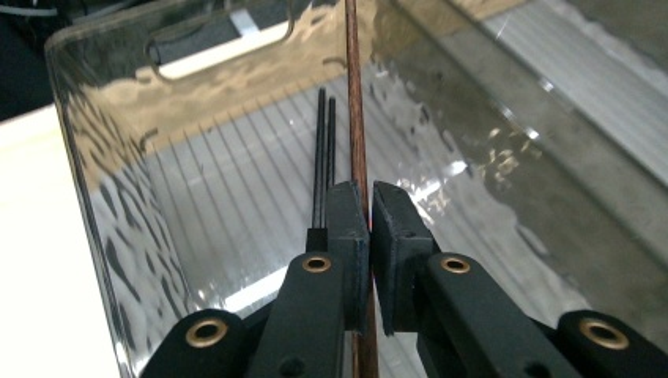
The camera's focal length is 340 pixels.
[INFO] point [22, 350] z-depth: 6.5 inches.
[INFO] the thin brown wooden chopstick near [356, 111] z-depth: 4.8 inches.
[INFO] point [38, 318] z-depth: 6.7 inches.
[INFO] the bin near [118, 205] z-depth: 5.5 inches.
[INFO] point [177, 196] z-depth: 7.8 inches.
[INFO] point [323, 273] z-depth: 2.7 inches.
